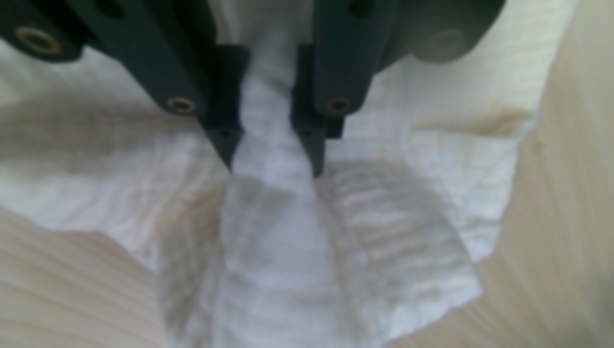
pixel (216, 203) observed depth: 104 millimetres.
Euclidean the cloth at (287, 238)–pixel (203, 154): 36 millimetres.
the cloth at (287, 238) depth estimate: 86 millimetres.
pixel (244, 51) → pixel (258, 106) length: 14 millimetres.
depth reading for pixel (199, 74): 64 millimetres.
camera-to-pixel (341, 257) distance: 97 millimetres.
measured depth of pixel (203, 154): 95 millimetres.
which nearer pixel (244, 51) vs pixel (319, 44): Pixel (319, 44).
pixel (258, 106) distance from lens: 78 millimetres.
